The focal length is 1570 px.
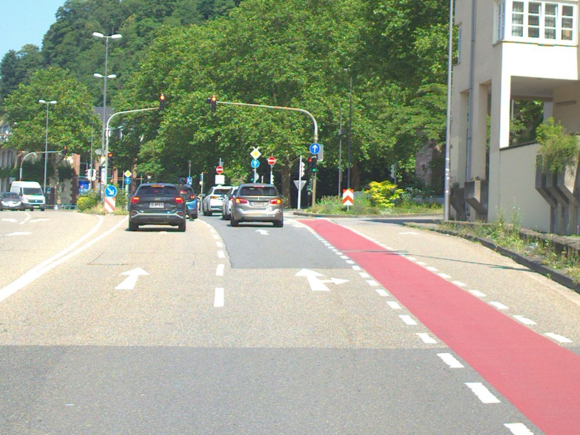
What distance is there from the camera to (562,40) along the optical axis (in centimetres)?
5582

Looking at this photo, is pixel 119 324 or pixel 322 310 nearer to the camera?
pixel 119 324

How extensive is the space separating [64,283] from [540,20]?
36.4m

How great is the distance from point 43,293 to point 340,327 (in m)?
5.49

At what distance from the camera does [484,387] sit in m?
11.7

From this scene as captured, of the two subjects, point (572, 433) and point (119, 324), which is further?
point (119, 324)

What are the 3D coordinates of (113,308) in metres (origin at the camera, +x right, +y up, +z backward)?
(-2.05, -1.05, -18.21)

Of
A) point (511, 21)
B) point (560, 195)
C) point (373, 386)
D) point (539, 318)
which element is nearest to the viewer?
point (373, 386)

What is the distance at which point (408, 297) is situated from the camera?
66.3ft

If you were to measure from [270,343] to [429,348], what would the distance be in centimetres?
149

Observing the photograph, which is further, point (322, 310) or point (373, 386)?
point (322, 310)

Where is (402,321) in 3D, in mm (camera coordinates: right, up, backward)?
(1218, -1123, -17065)

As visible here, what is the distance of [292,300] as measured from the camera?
1973 cm

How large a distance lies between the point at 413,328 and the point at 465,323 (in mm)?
768

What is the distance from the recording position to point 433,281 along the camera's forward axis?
23.1 metres

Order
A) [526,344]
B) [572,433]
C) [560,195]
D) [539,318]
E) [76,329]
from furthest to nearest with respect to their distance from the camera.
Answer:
[560,195], [539,318], [76,329], [526,344], [572,433]

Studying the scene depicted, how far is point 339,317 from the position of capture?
17331 millimetres

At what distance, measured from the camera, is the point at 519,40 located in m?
55.3

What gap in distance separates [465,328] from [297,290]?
215 inches

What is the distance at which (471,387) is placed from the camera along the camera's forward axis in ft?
38.5

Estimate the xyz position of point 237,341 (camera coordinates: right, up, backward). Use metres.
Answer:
(-0.50, -1.17, -14.97)

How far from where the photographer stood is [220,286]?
21779 millimetres

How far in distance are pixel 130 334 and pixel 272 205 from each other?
39.1 meters
